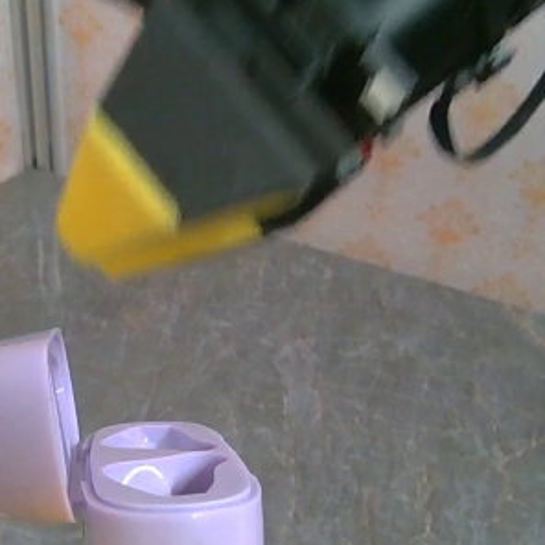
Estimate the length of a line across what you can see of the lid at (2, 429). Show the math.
Real size ≈ 2.0 cm
Endpoints: (2, 341), (2, 514)
Size in the image = 514 − 341 = 173 px
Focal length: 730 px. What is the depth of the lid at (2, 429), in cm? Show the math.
Depth = focal length × real size / size in the image = 730 × 2.0 / 173 = 8.4 cm
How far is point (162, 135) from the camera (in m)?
0.174
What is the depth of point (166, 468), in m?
0.087
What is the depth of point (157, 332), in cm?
60.6
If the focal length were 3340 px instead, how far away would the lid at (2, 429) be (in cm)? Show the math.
Depth = focal length × real size / size in the image = 3340 × 2.0 / 173 = 38.6 cm
